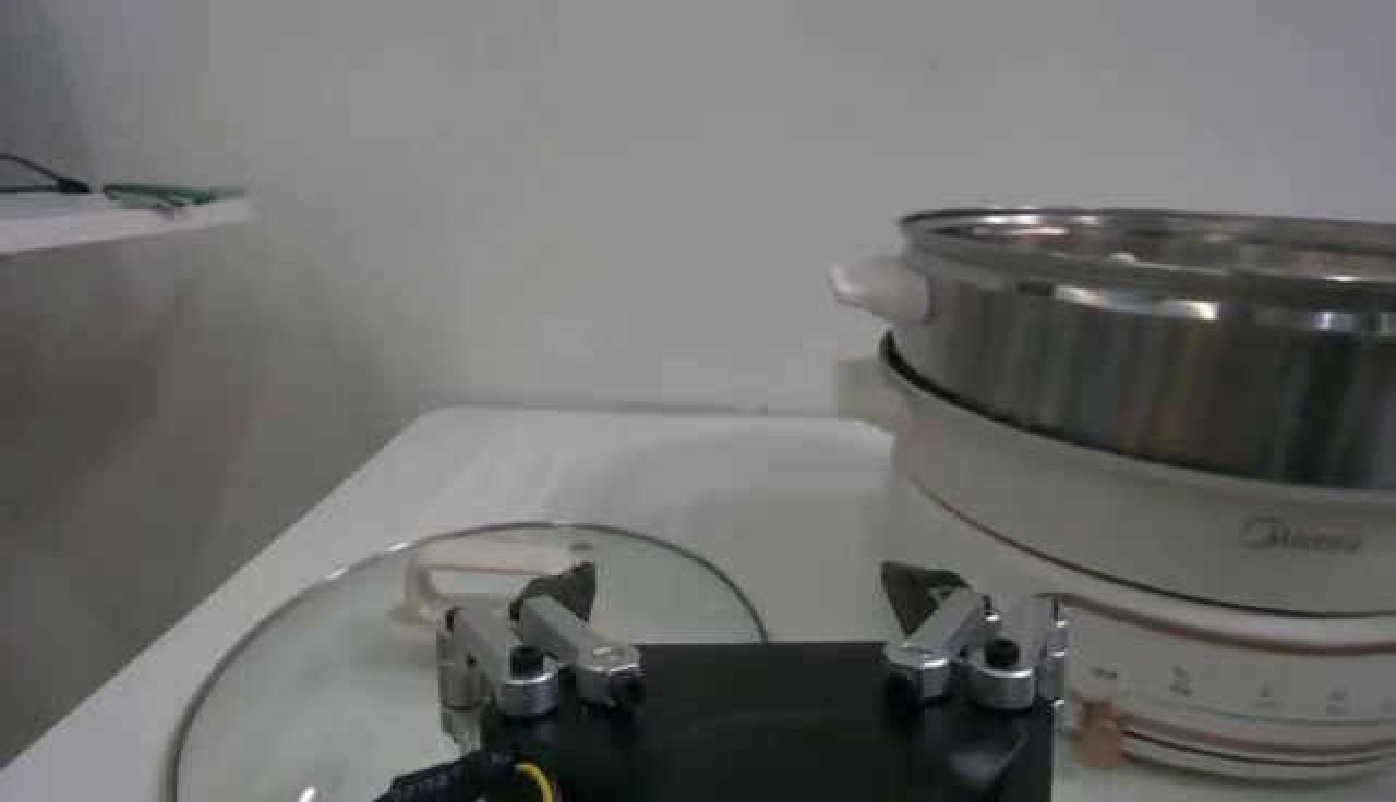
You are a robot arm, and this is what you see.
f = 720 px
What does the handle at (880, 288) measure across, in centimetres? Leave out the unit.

4.6

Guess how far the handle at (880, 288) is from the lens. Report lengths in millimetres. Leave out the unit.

354

